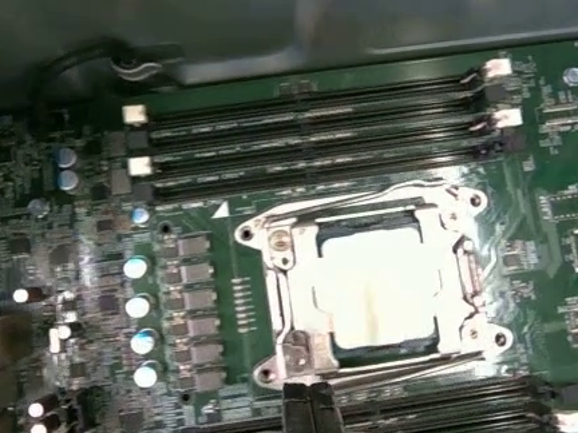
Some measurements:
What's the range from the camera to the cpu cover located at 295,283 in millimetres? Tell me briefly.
The camera sees the cpu cover located at 295,283 at a depth of 208 millimetres.
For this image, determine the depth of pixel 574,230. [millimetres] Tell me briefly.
Relative to the camera, pixel 574,230 sits at a depth of 222 millimetres.
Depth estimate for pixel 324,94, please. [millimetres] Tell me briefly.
Along the camera's viewing axis, pixel 324,94 is 216 millimetres out.
